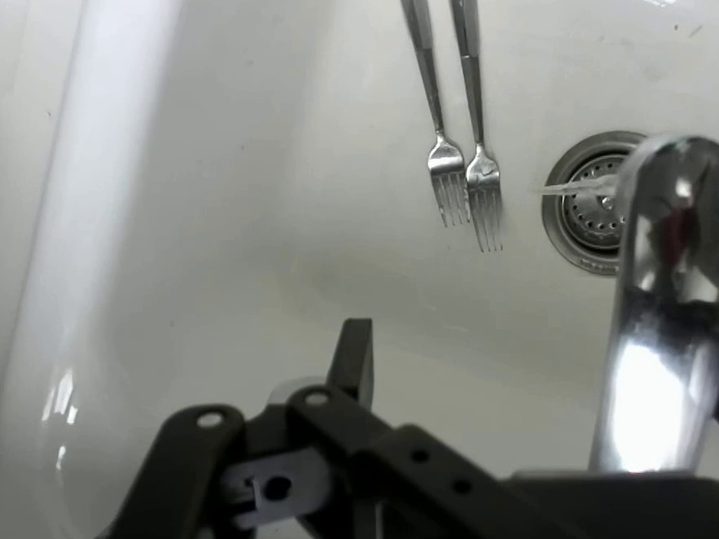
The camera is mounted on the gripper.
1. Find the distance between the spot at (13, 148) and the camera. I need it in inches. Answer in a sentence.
The spot at (13, 148) sits 13.2 inches from the camera.
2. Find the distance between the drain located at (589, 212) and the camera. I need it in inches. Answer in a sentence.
The drain located at (589, 212) sits 18.3 inches from the camera.
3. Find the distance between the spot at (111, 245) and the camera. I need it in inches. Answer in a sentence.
The spot at (111, 245) sits 12.9 inches from the camera.
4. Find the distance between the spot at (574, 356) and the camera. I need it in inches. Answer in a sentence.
The spot at (574, 356) sits 18.7 inches from the camera.
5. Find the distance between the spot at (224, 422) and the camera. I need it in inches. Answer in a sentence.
The spot at (224, 422) sits 4.3 inches from the camera.
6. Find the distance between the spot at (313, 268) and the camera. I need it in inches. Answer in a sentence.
The spot at (313, 268) sits 19.5 inches from the camera.
